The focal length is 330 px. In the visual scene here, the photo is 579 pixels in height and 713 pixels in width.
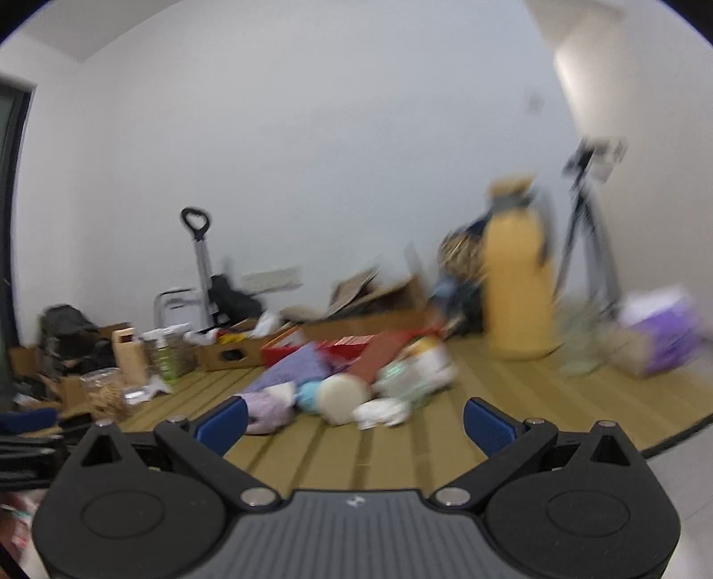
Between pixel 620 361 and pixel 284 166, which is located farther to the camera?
pixel 284 166

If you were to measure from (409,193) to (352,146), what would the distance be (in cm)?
31.4

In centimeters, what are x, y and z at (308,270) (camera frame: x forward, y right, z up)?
(133.7, -20.5, 20.9)

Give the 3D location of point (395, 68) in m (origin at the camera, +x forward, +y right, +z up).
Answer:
(1.157, 0.169, 1.130)

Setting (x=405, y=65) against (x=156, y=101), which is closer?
(x=405, y=65)

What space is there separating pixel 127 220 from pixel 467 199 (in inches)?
65.06

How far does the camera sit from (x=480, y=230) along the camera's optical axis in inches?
43.24

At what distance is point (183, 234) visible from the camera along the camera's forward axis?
4.458 feet

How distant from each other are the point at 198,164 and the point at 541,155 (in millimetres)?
1554

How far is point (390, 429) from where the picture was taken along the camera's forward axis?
0.373 meters

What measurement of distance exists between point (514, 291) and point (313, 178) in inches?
40.72

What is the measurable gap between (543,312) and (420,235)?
32.67 inches

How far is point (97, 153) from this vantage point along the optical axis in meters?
1.314

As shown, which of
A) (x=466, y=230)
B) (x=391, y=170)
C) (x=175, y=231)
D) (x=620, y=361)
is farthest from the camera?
(x=175, y=231)

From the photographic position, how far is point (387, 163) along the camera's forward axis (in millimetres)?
1238

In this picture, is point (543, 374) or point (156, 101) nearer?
point (543, 374)

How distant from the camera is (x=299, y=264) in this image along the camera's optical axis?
133.7cm

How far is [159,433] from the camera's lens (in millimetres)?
76

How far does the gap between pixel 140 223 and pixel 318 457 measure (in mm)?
1617

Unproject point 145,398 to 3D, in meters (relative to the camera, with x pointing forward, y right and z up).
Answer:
(0.590, -0.456, -0.165)

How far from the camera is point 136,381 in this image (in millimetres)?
687

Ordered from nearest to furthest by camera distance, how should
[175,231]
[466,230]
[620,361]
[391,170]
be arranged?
[620,361] → [466,230] → [391,170] → [175,231]

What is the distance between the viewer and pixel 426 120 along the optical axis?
46.88 inches
